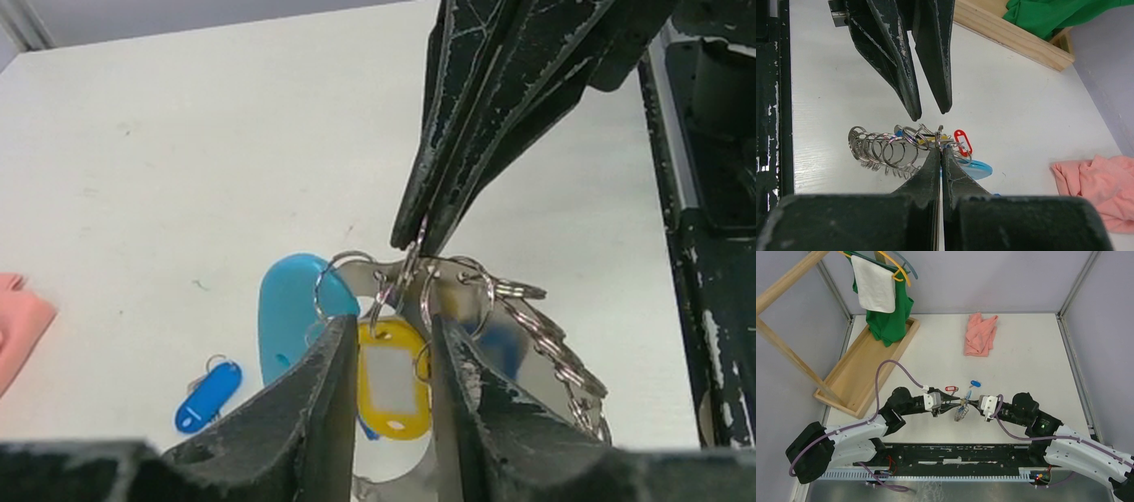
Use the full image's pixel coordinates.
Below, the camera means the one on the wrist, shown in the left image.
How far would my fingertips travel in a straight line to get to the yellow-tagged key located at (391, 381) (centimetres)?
2.4 centimetres
